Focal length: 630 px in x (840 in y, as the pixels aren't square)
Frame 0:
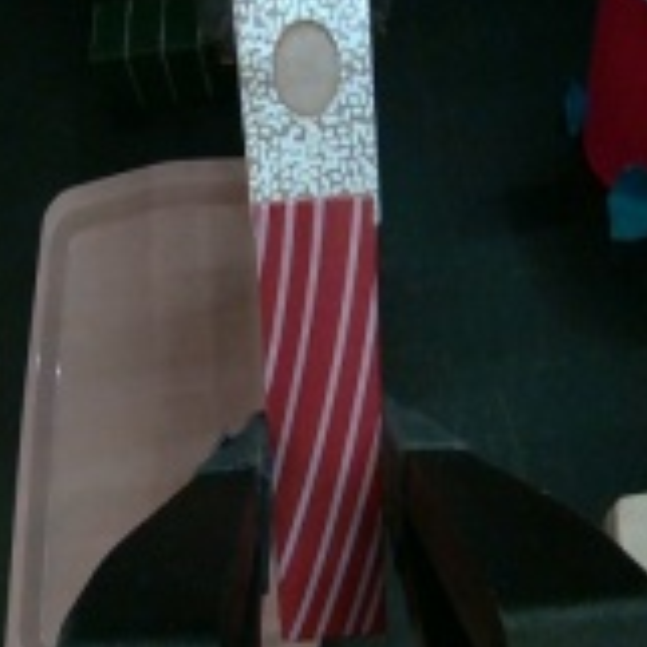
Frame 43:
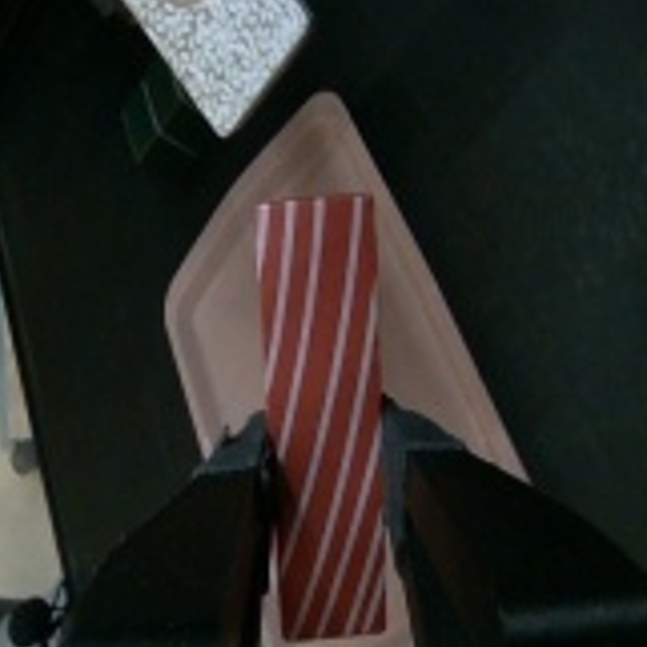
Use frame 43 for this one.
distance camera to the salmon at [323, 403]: 12.2 centimeters
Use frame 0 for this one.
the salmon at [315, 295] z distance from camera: 12.0 centimeters
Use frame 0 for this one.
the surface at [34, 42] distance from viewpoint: 40.3 centimeters
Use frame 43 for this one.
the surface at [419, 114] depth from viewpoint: 29.9 centimeters
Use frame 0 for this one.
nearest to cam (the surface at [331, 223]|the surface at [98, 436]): the surface at [331, 223]
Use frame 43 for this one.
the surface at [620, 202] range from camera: 24.2 centimeters
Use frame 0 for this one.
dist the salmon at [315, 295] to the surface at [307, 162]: 1.8 centimeters
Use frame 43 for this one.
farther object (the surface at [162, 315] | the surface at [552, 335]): the surface at [162, 315]
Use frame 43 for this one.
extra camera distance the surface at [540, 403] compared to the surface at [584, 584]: 16.9 centimeters
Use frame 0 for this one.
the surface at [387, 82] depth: 37.7 centimeters
